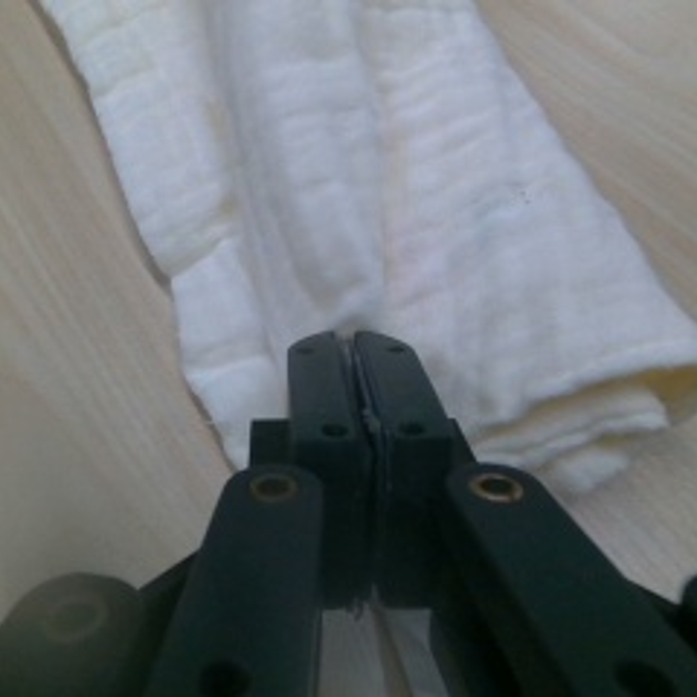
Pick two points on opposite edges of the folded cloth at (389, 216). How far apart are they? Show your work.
True size ≈ 7.2 cm
Opposite edges: (176, 298), (564, 150)
Size in the image = √((564 − 176)² + (298 − 150)²) = 415 px
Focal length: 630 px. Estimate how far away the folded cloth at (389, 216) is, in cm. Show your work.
Distance from the camera = focal length × true size / size in the image = 630 × 7.2 / 415 = 10.9 cm
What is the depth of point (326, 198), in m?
0.109
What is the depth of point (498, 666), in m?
0.061
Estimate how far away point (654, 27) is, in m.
0.144
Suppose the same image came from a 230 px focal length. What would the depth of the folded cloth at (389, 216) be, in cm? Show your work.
Distance from the camera = focal length × true size / size in the image = 230 × 7.2 / 415 = 4.0 cm
